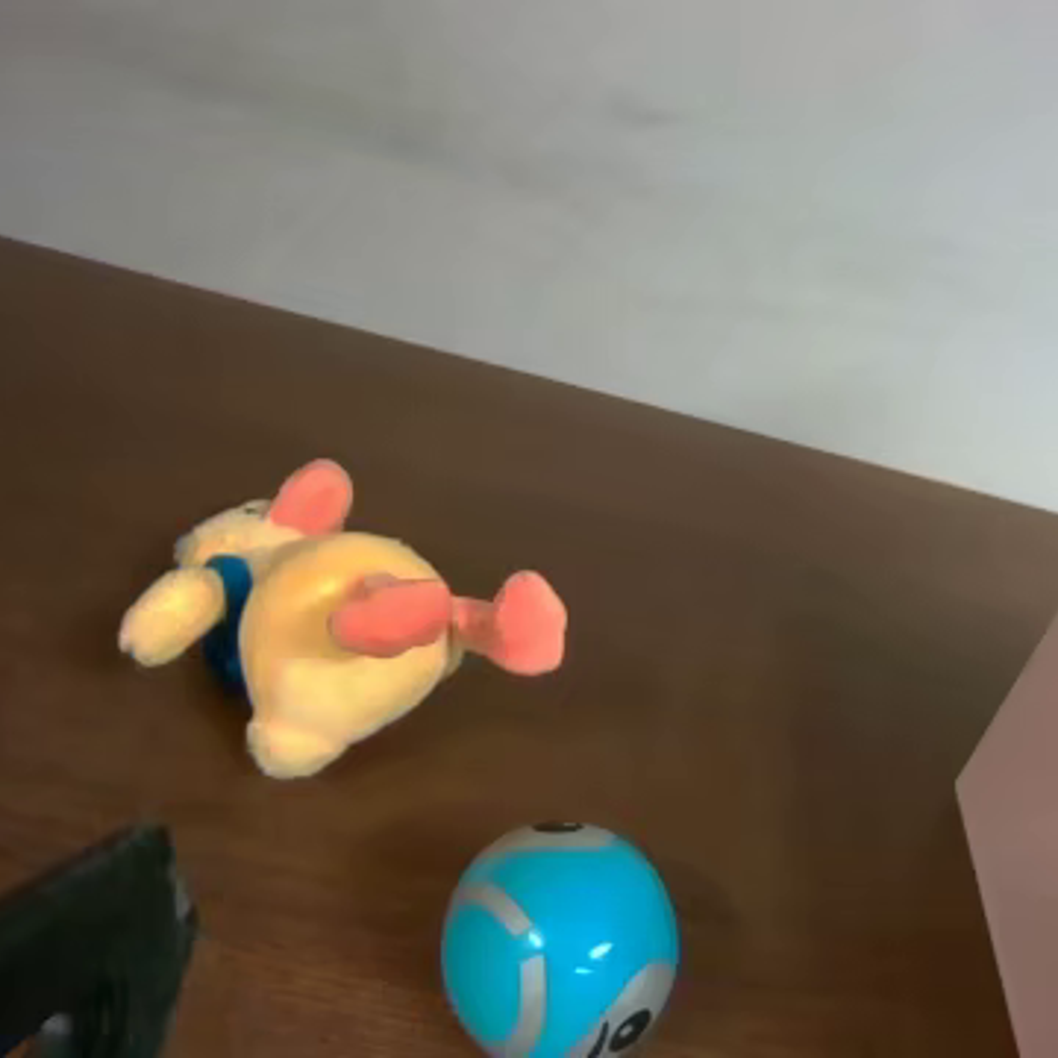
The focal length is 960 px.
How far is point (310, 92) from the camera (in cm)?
53.2
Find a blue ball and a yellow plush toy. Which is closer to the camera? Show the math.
Blue ball: pixel (559, 921), depth ≈ 21.6 cm
Yellow plush toy: pixel (330, 621), depth ≈ 25.6 cm
Comparison: 21.6 < 25.6
Closer: blue ball
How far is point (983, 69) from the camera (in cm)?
51.5
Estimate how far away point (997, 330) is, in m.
0.586
